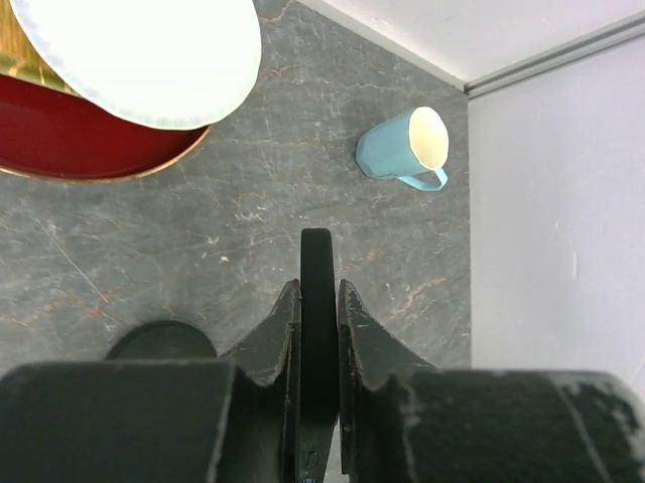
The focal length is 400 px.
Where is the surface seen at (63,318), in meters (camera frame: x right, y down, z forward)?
(-0.230, 0.066, 0.341)

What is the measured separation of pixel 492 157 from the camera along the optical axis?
775 mm

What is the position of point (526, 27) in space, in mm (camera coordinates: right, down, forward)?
(318, -346, 627)

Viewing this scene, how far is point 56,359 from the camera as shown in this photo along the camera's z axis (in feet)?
1.102

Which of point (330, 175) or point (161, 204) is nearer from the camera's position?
point (161, 204)

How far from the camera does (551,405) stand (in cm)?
3.2

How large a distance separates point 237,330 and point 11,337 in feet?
0.659

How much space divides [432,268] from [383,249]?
12.6 cm

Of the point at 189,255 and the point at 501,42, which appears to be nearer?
the point at 189,255

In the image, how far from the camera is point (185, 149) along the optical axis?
15.41 inches

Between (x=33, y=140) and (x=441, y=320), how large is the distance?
61.0 centimetres

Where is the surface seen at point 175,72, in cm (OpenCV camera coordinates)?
(-14.5, -16.2, 37.3)

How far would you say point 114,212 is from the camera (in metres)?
0.371

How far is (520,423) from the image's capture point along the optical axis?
3.1 cm

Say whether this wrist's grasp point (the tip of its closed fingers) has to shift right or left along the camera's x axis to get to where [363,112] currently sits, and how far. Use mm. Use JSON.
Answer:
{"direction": "right", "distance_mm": 54}

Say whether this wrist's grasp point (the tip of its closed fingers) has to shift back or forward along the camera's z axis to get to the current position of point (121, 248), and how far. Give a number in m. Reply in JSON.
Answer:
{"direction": "forward", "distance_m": 0.224}

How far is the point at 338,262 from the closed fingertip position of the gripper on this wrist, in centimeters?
39.4

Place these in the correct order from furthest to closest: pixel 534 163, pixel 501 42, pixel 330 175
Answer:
pixel 534 163 → pixel 501 42 → pixel 330 175

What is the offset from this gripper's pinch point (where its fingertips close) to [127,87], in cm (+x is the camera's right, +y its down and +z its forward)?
(-17.0, -15.2, 18.5)

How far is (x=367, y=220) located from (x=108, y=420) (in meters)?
0.558

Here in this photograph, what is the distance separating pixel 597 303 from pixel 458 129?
15.15 inches

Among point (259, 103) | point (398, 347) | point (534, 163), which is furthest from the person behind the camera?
point (534, 163)

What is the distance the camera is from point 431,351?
66.1 cm

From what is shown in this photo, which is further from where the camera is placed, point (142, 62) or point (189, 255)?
point (189, 255)

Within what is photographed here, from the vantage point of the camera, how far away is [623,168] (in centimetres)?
61.2

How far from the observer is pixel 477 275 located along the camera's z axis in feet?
2.529

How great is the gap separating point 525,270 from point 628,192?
0.198m
